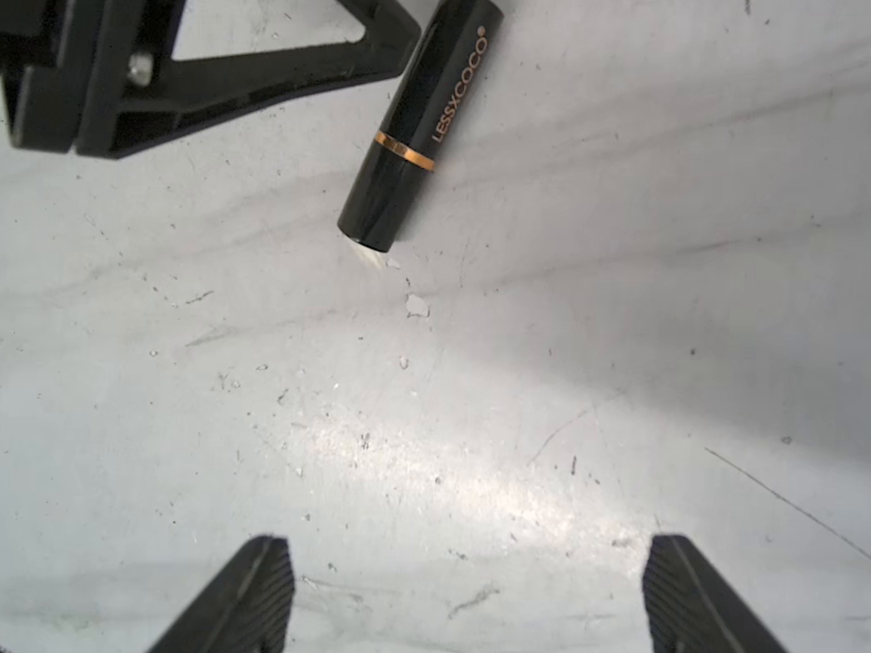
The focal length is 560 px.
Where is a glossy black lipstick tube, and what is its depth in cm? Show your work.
Location: (459, 36)
Endpoints: (390, 104), (449, 132)
Span in pixels = √((449 − 390)² + (132 − 104)²) = 65 px
Real span ≈ 2.0 cm
Distance from the camera = focal length × real span ÷ span in pixels = 560 × 2.0 ÷ 65 = 17.2 cm
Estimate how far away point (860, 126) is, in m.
0.149
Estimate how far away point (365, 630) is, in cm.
19.4
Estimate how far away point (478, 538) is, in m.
0.181
